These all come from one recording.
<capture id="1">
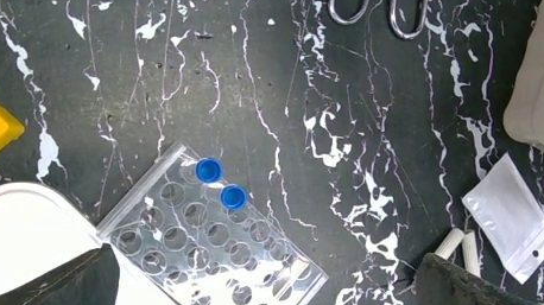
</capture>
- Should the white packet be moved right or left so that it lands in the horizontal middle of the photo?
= left
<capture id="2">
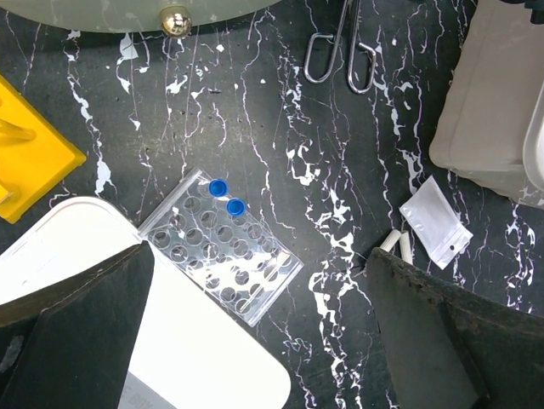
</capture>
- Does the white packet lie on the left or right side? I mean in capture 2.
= right
